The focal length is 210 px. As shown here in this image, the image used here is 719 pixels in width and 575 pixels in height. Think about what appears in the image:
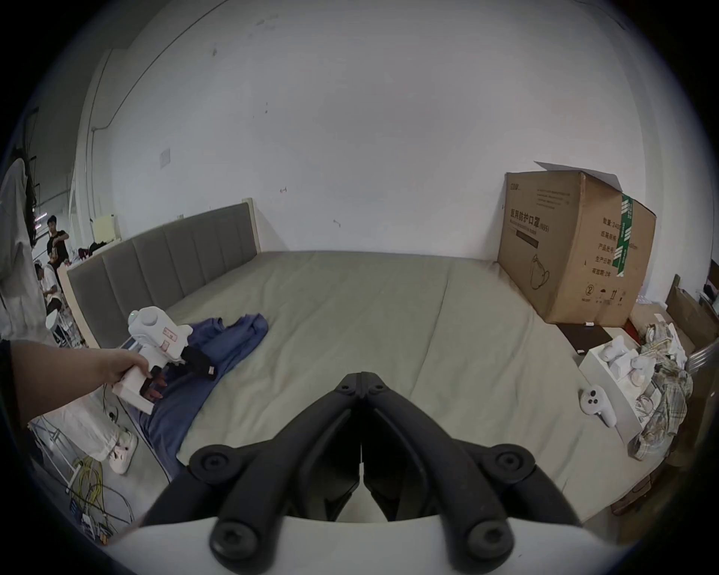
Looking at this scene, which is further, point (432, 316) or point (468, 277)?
point (468, 277)

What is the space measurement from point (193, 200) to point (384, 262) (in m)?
1.656

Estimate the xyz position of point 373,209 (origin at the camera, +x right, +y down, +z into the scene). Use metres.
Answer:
(0.075, -0.429, 1.106)

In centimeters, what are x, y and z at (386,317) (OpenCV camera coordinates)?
(8.0, 8.6, 61.4)

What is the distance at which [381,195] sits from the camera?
106.4 cm

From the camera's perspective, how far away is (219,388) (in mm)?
378

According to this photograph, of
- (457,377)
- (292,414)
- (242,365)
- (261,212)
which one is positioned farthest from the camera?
(261,212)

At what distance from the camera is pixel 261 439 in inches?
11.25

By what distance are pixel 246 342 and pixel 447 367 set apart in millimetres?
502

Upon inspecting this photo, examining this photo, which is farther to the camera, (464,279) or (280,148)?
(280,148)

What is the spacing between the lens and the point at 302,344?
0.517 meters

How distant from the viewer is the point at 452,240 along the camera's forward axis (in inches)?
42.42

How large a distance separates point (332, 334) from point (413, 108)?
1.118 meters

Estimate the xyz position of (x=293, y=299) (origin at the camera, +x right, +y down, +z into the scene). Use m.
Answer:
(-0.236, 0.041, 0.732)

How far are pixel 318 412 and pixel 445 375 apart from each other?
0.415 meters

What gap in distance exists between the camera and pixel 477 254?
3.524 feet

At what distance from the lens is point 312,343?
0.524 m

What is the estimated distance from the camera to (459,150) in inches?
33.61

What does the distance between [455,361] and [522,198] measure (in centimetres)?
80.5

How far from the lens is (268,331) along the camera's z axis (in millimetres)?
566

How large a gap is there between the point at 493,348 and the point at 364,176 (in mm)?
995

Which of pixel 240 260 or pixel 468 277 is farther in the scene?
pixel 240 260

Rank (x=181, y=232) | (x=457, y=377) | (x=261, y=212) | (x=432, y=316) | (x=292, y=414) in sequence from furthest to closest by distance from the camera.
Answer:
(x=261, y=212) → (x=181, y=232) → (x=432, y=316) → (x=457, y=377) → (x=292, y=414)
